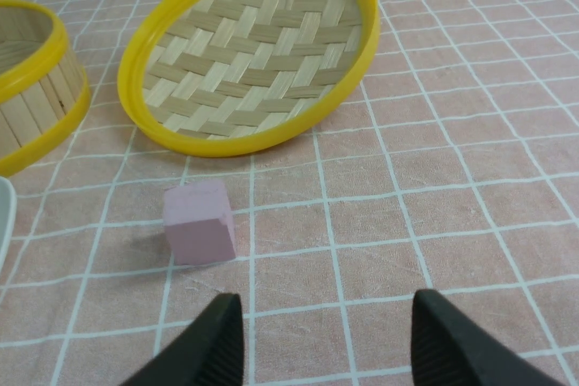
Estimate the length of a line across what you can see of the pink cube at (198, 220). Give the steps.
Physical span ≈ 4.9 cm
Endpoints: (191, 182), (206, 264)
Span in the image = sqrt((206 - 191)^2 + (264 - 182)^2) = 83 px
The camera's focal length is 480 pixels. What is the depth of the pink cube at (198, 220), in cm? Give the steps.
Depth = focal length * physical span / span in the image = 480 * 4.9 / 83 = 28.3 cm
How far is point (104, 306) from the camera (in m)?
0.27
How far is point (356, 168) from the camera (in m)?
0.34
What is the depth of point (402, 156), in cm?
35.0
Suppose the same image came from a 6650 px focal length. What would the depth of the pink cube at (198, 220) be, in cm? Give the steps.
Depth = focal length * physical span / span in the image = 6650 * 4.9 / 83 = 392.6 cm
